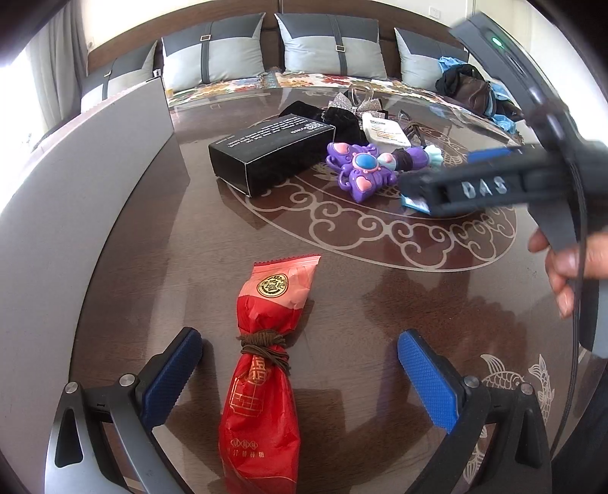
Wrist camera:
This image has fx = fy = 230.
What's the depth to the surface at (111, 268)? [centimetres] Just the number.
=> 13.8
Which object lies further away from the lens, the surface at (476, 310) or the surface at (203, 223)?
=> surface at (203, 223)
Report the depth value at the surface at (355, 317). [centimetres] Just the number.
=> 12.0
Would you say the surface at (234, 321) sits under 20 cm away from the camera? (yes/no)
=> Yes.
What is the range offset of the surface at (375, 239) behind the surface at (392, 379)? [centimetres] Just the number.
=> 5.2
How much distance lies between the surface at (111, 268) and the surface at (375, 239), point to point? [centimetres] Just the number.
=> 19.7
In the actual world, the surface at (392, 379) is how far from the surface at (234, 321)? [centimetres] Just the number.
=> 8.7
